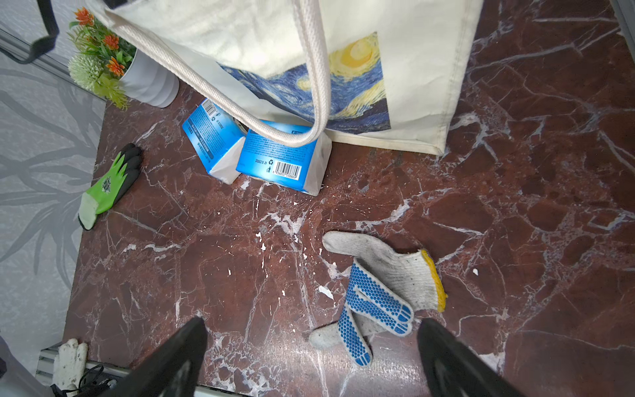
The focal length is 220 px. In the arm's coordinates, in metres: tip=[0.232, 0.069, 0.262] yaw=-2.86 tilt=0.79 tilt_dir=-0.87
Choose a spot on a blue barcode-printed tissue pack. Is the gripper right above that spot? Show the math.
Blue barcode-printed tissue pack: at (285, 158)
Going straight down, the gripper lands at: (375, 280)
Gap right in the picture ≈ -0.115 m
Gap up in the picture ≈ 0.162 m
Picture right, in the arm's axes = (cos(yaw), sin(yaw)) = (cos(-2.86), sin(-2.86)) = (-0.961, -0.278)
Picture up, in the arm's axes = (-sin(yaw), cos(yaw)) = (0.278, -0.961)
Move = gap right × picture right + gap up × picture up = -0.115 × (-0.961, -0.278) + 0.162 × (0.278, -0.961) = (0.156, -0.124) m
Target = tip + move = (0.232, 0.069) + (0.156, -0.124) = (0.388, -0.055) m
Length of the move = √(0.156² + (-0.124)²) = 0.199 m
Lined up (within 0.02 m)? 0.199 ≥ 0.02, so no
